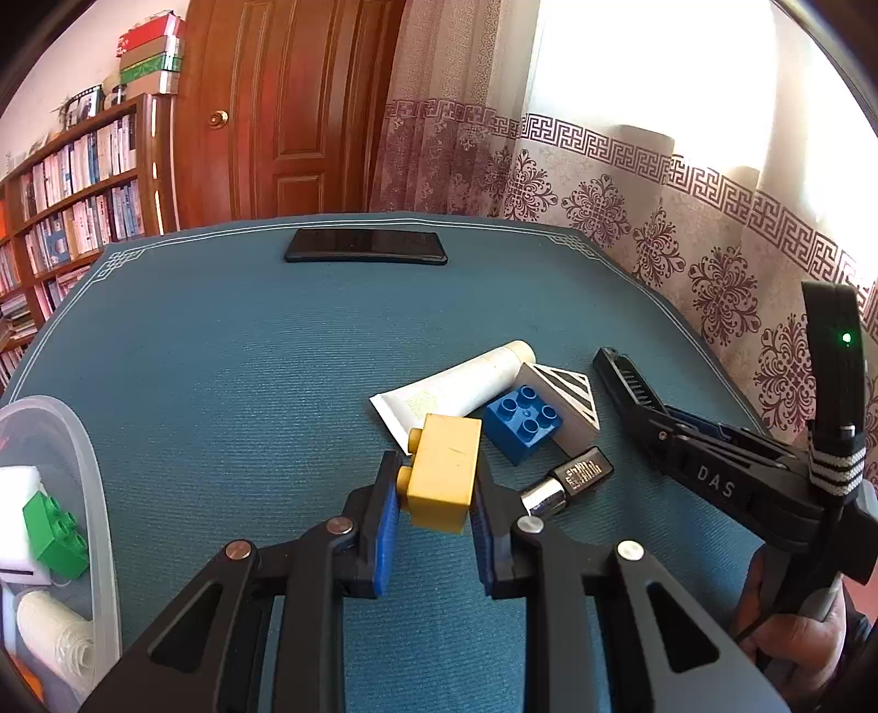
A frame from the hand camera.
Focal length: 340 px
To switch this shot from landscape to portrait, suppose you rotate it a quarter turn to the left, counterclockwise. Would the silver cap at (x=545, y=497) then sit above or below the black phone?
Above
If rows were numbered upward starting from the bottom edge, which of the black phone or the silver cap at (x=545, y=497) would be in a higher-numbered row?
The black phone
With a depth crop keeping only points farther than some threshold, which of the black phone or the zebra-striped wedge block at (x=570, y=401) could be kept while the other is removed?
The black phone
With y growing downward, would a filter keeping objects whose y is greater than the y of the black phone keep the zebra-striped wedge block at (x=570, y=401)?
Yes
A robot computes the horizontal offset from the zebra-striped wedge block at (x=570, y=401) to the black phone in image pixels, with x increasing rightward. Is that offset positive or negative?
Negative
